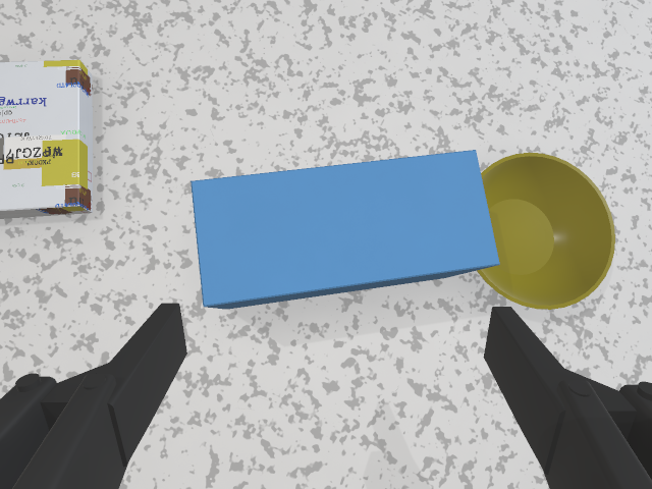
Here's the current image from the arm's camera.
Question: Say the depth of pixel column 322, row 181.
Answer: roughly 25.3 cm

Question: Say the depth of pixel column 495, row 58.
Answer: roughly 38.4 cm

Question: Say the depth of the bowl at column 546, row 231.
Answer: roughly 35.5 cm

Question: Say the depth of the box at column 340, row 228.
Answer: roughly 25.0 cm

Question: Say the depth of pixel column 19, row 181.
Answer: roughly 30.7 cm

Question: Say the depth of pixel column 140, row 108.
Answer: roughly 34.8 cm

